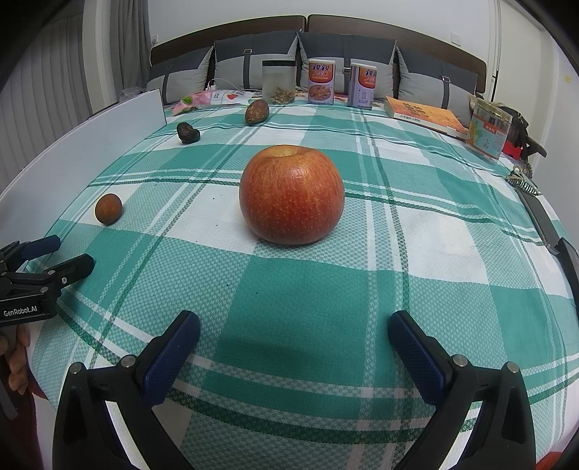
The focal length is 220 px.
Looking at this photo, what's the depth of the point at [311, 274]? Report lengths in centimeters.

13.1 centimeters

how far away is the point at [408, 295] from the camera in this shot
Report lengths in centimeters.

12.0 centimeters

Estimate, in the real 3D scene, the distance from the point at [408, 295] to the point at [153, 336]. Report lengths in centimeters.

15.1 centimeters

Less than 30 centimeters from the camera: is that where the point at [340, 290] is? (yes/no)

yes

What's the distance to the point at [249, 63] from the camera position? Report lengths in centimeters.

96.4 centimeters

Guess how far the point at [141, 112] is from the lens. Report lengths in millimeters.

318 millimeters

